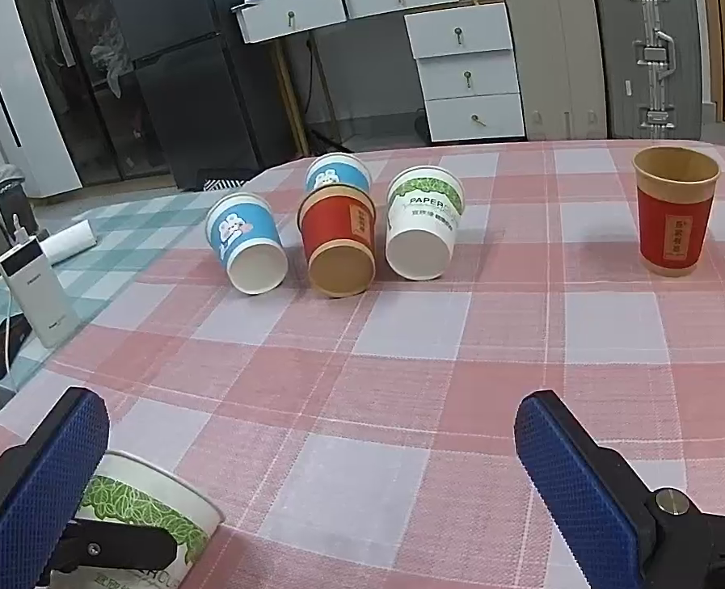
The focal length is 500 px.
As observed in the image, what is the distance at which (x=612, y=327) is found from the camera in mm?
318

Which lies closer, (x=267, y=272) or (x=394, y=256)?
(x=394, y=256)

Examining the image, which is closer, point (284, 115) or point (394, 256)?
point (394, 256)

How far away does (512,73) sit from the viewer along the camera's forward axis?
1.511 m

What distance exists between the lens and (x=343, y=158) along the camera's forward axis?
510 millimetres

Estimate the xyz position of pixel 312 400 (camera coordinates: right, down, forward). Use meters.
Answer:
(-0.033, 0.071, 0.327)

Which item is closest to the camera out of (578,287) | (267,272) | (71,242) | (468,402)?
(468,402)

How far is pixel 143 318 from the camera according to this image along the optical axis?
0.456m

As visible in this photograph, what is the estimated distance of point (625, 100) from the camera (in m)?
1.394

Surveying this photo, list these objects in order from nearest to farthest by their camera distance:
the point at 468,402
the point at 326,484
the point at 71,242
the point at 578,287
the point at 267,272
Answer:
1. the point at 326,484
2. the point at 468,402
3. the point at 578,287
4. the point at 267,272
5. the point at 71,242

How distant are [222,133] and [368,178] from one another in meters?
1.656

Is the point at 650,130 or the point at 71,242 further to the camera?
the point at 650,130

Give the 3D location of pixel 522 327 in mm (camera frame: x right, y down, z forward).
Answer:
(114, 24, 340)

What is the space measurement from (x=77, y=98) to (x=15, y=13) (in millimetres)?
680

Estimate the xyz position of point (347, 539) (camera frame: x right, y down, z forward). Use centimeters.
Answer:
(-0.5, 12.7, 23.5)

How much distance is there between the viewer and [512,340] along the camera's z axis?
0.333 meters

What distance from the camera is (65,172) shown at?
2.495 metres

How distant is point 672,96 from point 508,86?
1.908ft

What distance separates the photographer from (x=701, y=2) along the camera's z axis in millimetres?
1440

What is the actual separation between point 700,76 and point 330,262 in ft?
5.130

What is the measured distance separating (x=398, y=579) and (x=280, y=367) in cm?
18.8

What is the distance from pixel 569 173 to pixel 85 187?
282.5 centimetres

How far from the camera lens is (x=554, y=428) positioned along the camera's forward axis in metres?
0.102
